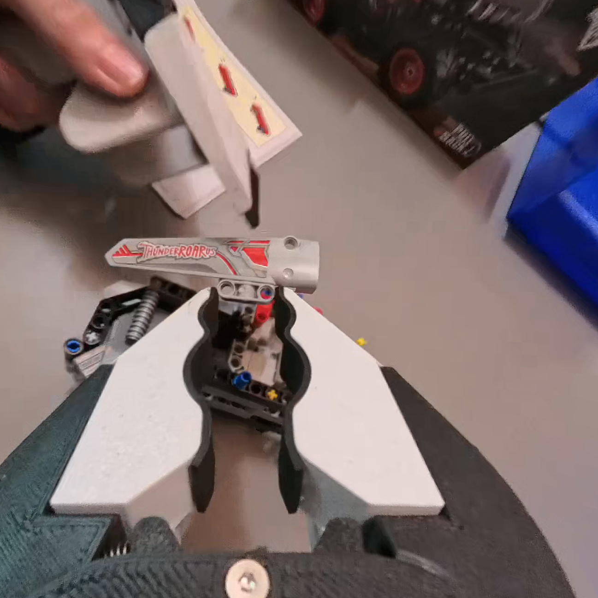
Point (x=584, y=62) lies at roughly 11.6 inches from the camera.
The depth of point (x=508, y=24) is 11.6 inches.
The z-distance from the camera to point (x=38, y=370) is 6.6 inches.
